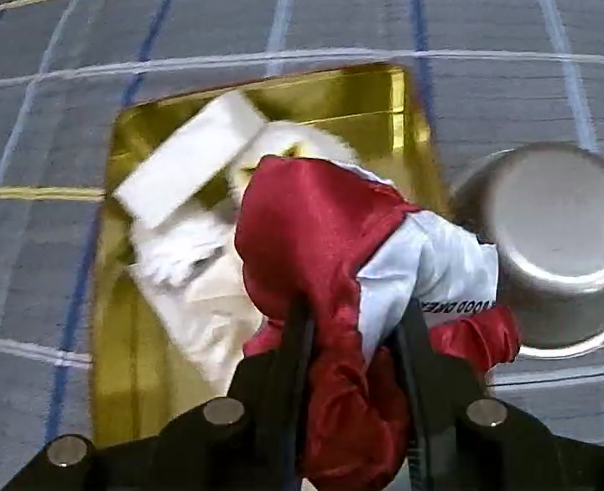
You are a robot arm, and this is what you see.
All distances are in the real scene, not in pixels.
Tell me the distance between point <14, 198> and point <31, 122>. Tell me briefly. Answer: Somewhere around 0.067 m.
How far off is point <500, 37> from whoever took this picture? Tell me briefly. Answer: Somewhere near 0.325 m.
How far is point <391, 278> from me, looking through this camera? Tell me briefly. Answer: Its depth is about 0.105 m.
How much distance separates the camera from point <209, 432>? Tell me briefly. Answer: Somewhere near 0.074 m.
